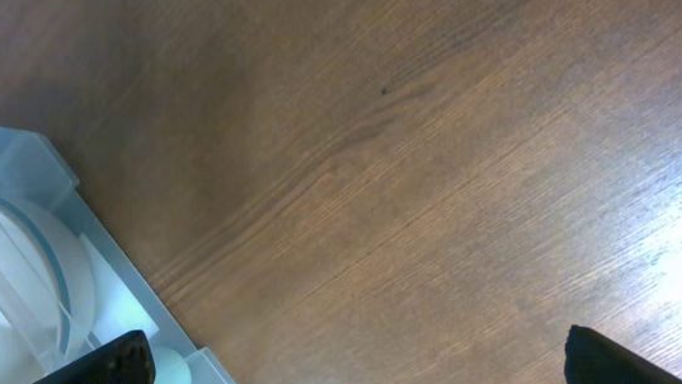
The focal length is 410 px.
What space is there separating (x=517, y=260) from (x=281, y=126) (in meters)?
0.219

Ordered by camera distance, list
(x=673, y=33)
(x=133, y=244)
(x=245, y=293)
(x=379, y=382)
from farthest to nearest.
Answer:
(x=133, y=244) > (x=245, y=293) > (x=379, y=382) > (x=673, y=33)

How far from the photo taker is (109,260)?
407mm

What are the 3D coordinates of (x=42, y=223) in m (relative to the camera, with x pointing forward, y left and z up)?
(0.369, 0.266, -0.028)

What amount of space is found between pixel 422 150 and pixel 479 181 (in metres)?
0.050

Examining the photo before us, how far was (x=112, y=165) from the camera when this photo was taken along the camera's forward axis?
1.313ft

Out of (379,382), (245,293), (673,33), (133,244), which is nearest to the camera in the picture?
(673,33)

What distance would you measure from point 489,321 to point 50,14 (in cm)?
48.7

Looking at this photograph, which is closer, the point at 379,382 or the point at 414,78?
the point at 414,78

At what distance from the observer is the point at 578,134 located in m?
0.294

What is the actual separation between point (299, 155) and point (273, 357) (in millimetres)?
187

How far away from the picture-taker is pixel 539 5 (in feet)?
0.958

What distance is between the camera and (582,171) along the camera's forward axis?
0.296m

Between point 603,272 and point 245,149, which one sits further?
point 245,149

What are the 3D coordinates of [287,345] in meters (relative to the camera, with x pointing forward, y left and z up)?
(0.372, 0.048, -0.139)

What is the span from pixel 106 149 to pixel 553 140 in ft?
1.296

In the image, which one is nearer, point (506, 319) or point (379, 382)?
point (506, 319)

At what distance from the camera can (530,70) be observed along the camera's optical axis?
11.72 inches

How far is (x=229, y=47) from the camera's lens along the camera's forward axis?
0.356 metres

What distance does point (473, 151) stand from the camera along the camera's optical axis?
1.030 feet

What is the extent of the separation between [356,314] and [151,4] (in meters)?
0.327

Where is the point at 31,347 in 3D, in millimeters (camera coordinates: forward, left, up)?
(271, 204, -103)

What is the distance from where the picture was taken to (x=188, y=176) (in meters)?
0.380
